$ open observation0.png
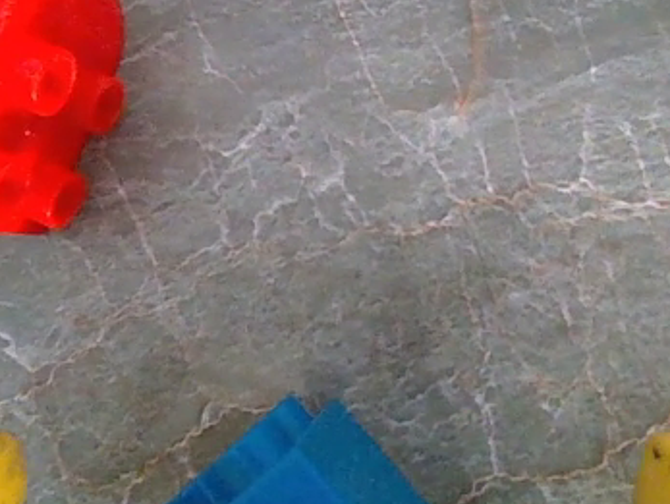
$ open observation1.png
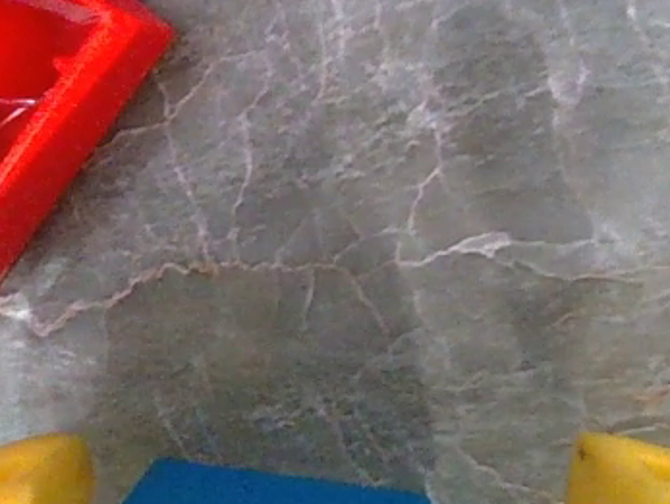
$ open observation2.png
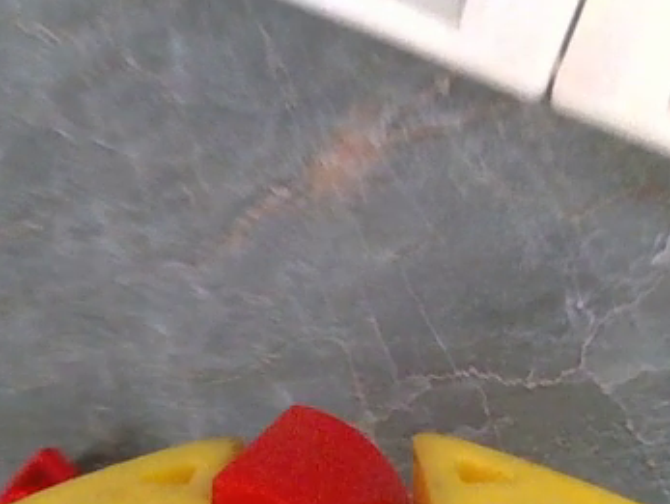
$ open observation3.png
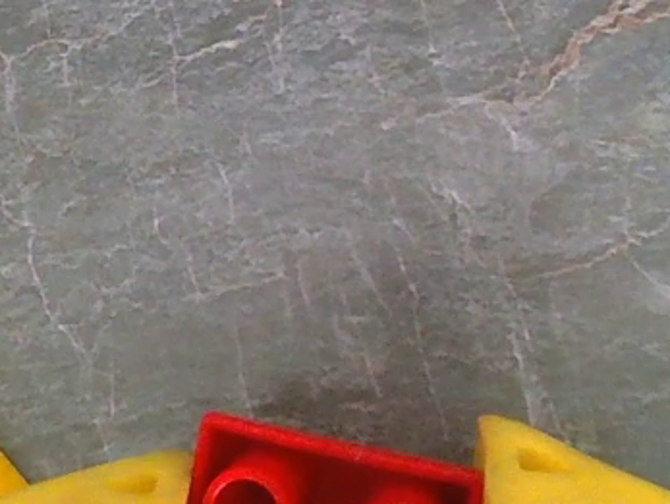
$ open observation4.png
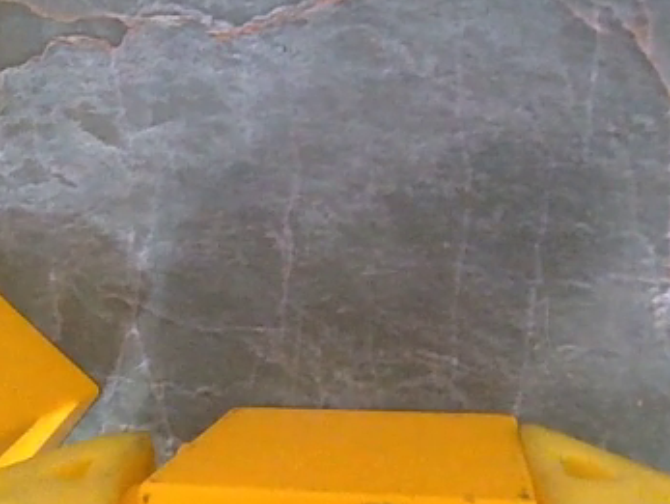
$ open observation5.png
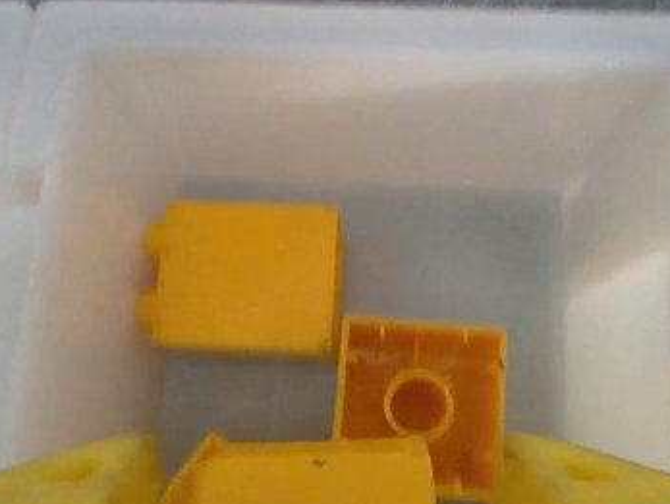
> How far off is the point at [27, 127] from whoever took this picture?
About 12.5 cm.
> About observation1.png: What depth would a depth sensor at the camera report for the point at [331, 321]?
I'd estimate 10.0 cm.
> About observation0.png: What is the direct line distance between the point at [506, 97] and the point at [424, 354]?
It's about 4.1 cm.
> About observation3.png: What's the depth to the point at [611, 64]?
Maybe 9.9 cm.
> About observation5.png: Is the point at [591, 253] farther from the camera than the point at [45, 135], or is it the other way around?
the point at [591, 253]
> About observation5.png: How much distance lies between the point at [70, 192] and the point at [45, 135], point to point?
About 1.0 cm.
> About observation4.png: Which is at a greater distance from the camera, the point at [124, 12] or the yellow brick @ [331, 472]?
Probably the point at [124, 12].
